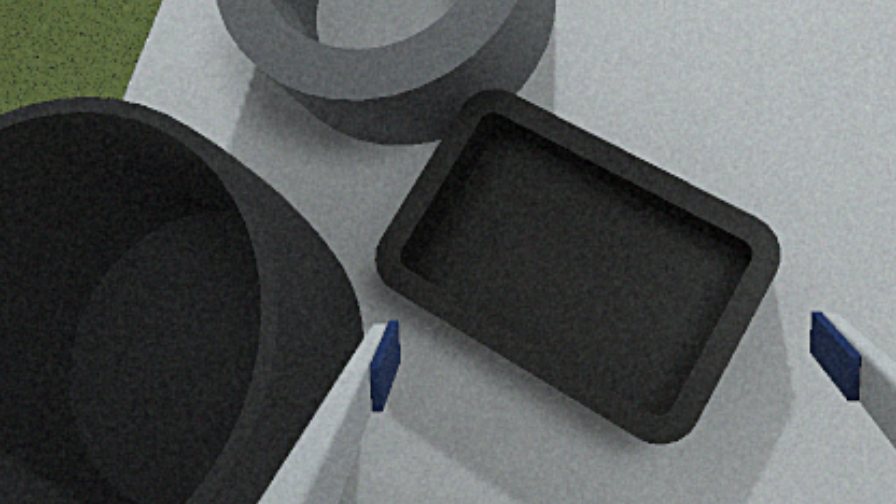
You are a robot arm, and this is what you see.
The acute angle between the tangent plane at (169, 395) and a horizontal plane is 0 deg.
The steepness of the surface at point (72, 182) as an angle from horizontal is 85 deg.
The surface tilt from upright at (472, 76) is 0 deg.
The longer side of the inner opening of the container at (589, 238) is 96 millimeters.
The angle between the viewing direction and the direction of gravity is 18 deg.
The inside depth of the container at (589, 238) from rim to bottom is 20 millimeters.
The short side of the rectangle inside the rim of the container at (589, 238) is 58 millimeters.
